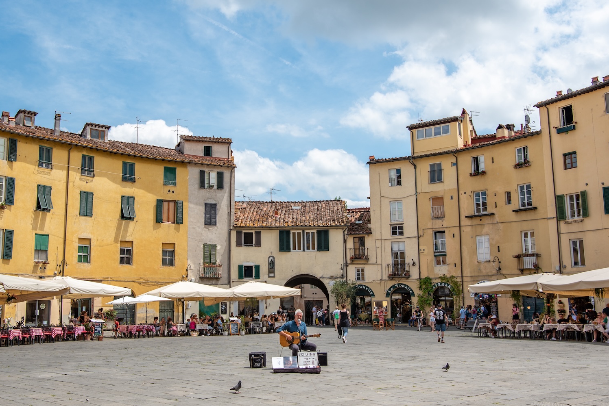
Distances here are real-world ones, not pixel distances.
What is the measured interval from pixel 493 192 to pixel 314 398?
31.9 meters

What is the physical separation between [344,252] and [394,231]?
3974mm

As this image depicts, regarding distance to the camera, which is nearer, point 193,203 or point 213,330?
point 213,330

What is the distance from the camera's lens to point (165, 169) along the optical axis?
4068cm

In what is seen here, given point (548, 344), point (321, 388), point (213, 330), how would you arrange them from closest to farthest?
point (321, 388)
point (548, 344)
point (213, 330)

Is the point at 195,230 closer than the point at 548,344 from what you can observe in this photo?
No

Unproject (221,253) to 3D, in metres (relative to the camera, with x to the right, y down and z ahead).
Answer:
(-5.80, 3.54, 42.57)

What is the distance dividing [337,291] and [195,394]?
33200mm

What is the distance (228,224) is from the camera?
142 ft

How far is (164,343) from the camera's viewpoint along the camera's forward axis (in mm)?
25076

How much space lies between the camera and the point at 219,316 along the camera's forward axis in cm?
3509

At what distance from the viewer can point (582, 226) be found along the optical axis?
33.4 m

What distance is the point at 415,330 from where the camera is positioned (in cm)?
3587

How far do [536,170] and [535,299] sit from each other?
7.51 meters

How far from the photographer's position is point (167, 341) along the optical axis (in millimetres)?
26291

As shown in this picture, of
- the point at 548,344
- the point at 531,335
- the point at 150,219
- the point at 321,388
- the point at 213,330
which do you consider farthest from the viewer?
the point at 150,219

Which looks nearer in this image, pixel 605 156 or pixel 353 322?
pixel 605 156

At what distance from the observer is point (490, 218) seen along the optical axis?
39051 mm

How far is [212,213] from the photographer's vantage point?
1673 inches

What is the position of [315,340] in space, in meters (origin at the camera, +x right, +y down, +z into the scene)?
(0.44, 5.74, 25.62)

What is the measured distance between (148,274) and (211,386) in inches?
1140

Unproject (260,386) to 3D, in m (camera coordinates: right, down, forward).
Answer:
(-0.80, 3.37, 11.26)

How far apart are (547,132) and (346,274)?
16559 millimetres
